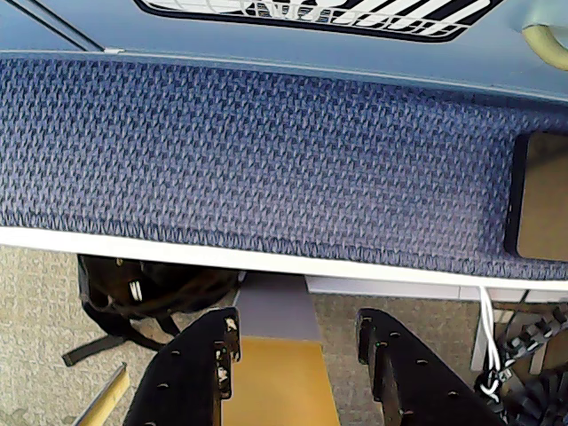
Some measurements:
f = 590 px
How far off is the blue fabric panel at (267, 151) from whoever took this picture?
Approximately 0.296 m
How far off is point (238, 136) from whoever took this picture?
Approximately 0.294 m
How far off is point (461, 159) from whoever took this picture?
Approximately 0.300 m
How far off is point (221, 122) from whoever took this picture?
Approximately 0.293 m
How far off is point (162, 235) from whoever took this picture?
Approximately 0.301 m
